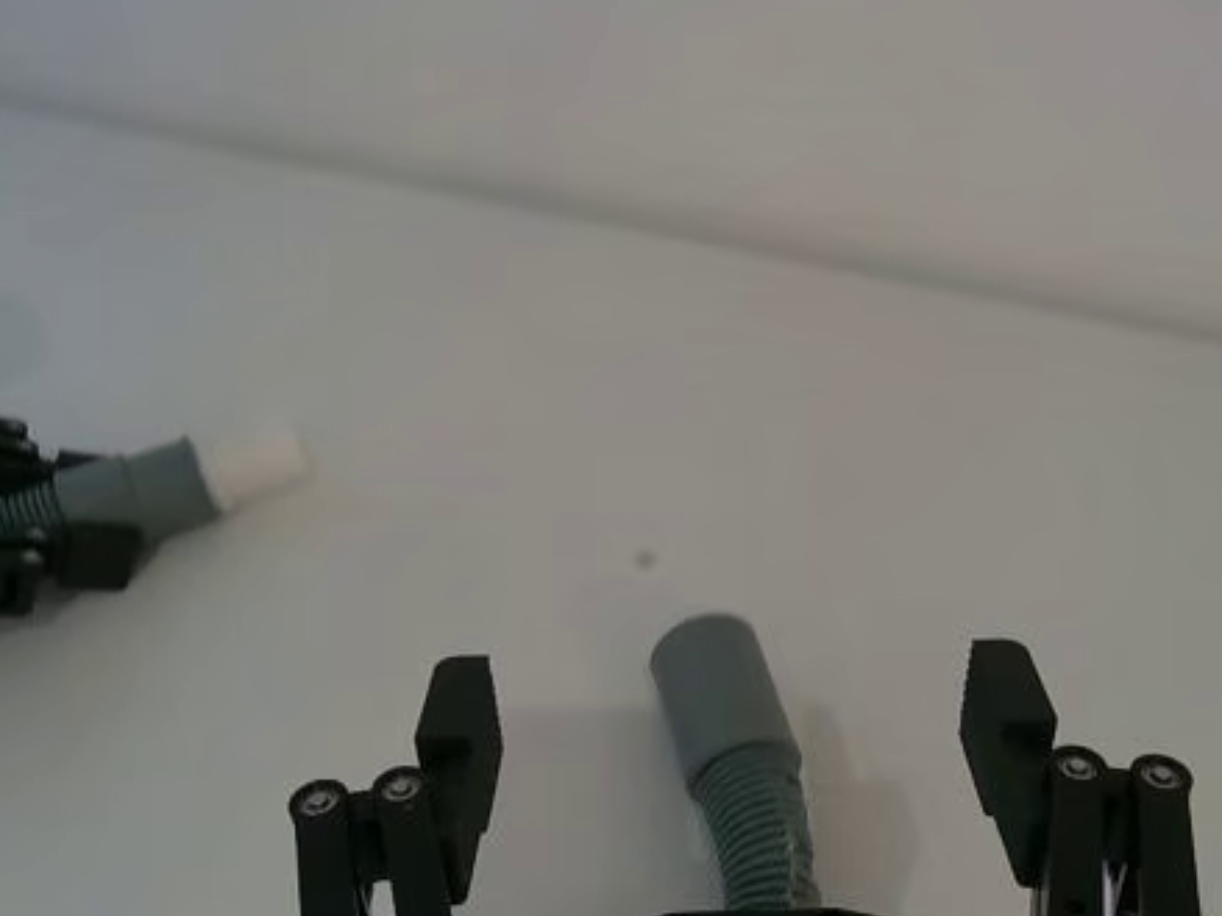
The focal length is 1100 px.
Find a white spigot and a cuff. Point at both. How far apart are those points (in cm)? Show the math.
White spigot: at (254, 466), depth ≈ 32.7 cm
Cuff: at (713, 683), depth ≈ 25.1 cm
Offset across the image ≈ 14.7 cm
Depth offset = 32.7 - 25.1 = 7.6 cm
Distance = √(offset across the image² + depth offset²) = √(14.7² + 7.6²) = 16.5 cm
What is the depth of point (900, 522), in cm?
33.7
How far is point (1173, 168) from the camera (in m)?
0.371
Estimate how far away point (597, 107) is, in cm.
42.7
